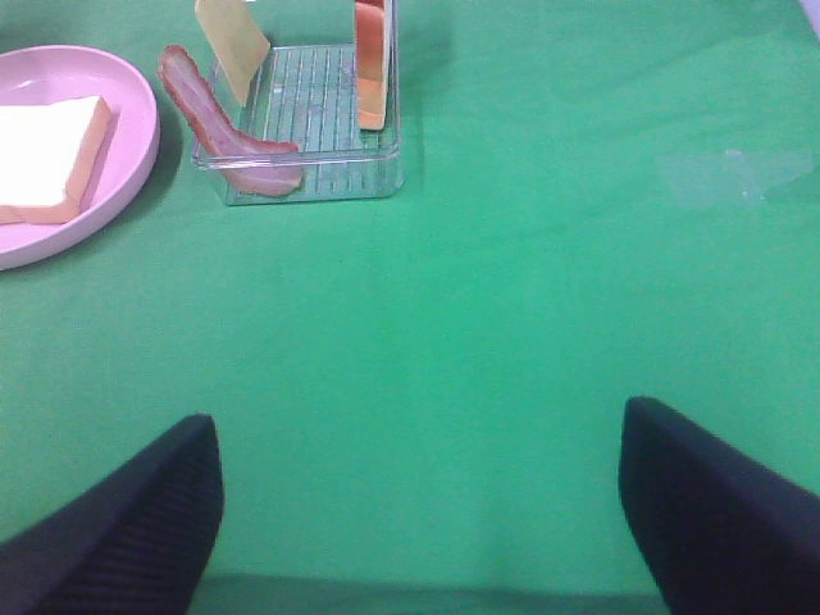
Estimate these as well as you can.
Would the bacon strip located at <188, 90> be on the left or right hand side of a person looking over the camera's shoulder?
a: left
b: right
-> a
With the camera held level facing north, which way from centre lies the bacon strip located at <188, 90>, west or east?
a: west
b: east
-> a
